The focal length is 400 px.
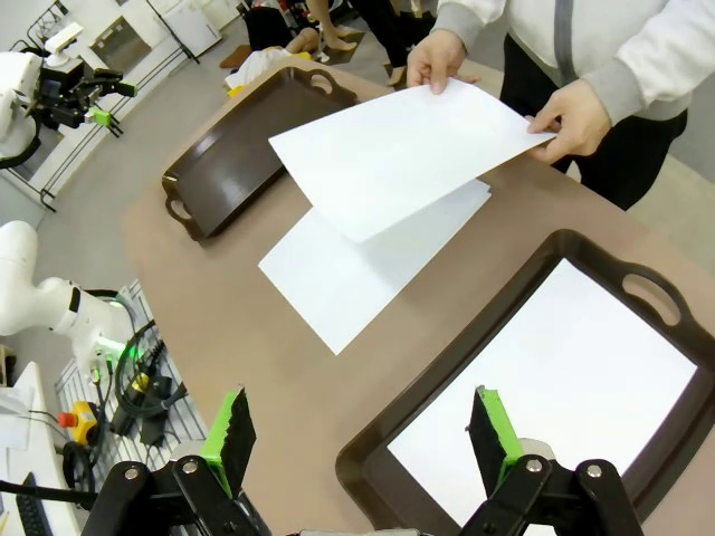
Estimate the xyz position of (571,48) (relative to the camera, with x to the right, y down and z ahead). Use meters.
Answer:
(0.302, -0.328, 0.452)

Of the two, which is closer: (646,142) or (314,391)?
(314,391)

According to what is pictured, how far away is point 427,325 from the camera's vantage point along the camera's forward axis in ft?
1.551

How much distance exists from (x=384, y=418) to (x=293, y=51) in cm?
253.6

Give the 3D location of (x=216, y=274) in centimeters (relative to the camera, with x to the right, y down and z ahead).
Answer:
(-23.7, -0.7, 64.0)

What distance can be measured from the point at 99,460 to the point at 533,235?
974mm

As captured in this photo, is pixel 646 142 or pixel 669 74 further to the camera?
pixel 646 142

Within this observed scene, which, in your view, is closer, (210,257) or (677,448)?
(677,448)

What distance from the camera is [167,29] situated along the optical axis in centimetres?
314.6

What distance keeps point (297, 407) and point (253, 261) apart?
0.811ft

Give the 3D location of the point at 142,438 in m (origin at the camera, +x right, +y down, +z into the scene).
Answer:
(-0.432, 0.318, 0.678)

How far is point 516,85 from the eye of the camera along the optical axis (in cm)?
66.3

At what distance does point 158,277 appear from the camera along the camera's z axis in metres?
0.698

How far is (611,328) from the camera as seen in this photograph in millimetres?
381

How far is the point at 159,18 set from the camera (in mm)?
3023

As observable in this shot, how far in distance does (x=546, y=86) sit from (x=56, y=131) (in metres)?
4.267

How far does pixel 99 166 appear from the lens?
3109 millimetres

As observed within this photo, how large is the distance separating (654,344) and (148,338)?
35.78 inches

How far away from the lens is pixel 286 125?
2.445 ft

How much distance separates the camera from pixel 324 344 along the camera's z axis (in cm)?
51.2

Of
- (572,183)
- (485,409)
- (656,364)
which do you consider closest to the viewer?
(485,409)

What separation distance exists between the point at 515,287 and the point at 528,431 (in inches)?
6.36

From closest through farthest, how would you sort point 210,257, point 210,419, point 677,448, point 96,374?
point 677,448
point 210,419
point 210,257
point 96,374
